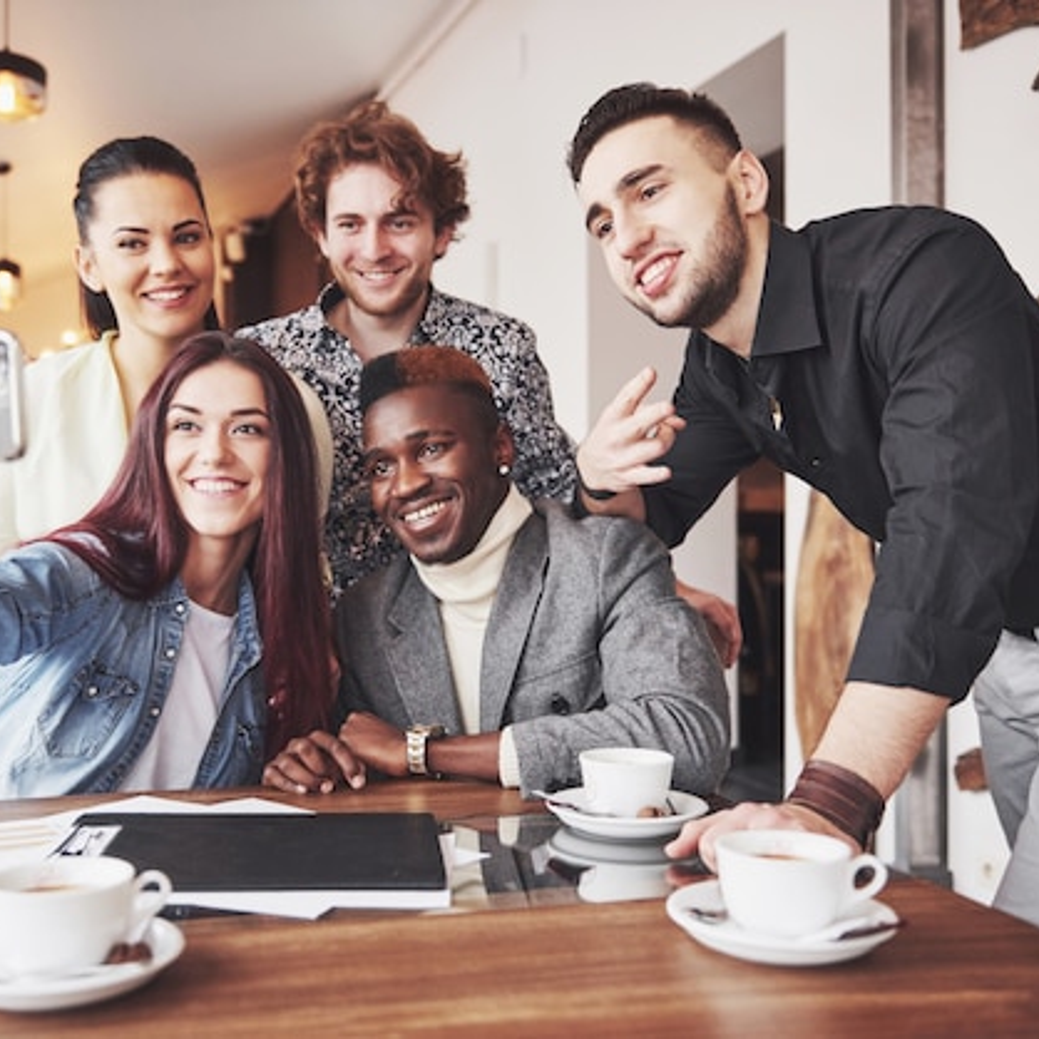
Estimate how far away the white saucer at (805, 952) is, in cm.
90.1
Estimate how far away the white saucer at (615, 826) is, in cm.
126.6
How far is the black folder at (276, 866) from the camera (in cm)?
118.6
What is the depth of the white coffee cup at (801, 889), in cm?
91.8
